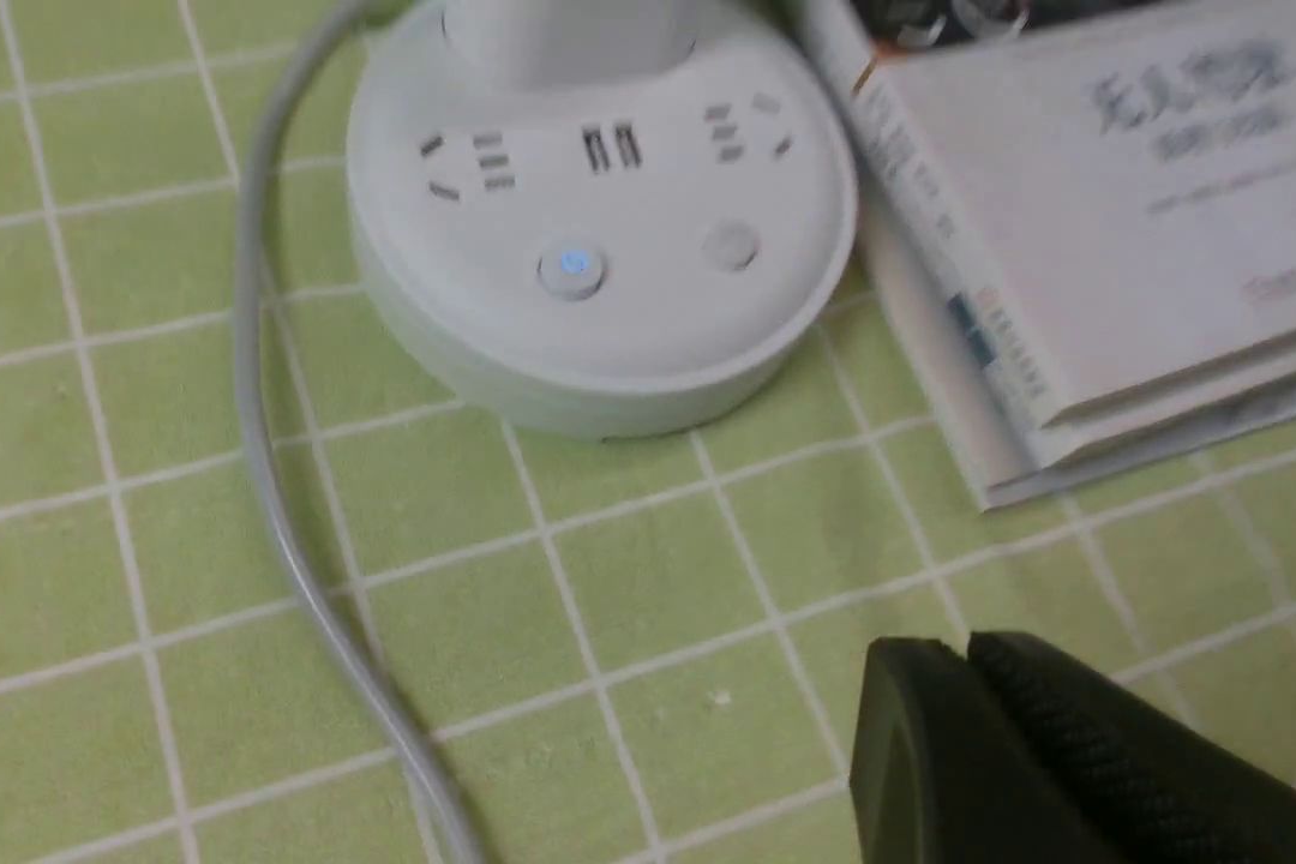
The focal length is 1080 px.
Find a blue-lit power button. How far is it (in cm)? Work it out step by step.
Pixel: (571, 268)
Endpoints: (538, 271), (605, 271)
Apparent span = 605 - 538 = 67 px
Real span: about 1.6 cm
Depth = focal length * real span / apparent span = 1080 * 1.6 / 67 = 25.8 cm
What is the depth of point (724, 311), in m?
0.264
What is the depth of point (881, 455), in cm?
29.1
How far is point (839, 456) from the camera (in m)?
0.289
